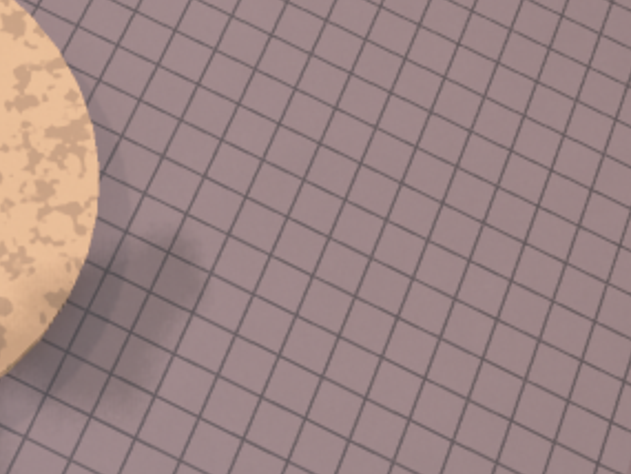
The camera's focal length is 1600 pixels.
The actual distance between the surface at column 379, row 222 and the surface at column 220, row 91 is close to 3.9 cm.
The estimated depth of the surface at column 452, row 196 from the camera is 30.9 cm.
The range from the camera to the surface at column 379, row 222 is 30.3 cm.
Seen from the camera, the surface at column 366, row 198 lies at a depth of 30.4 cm.
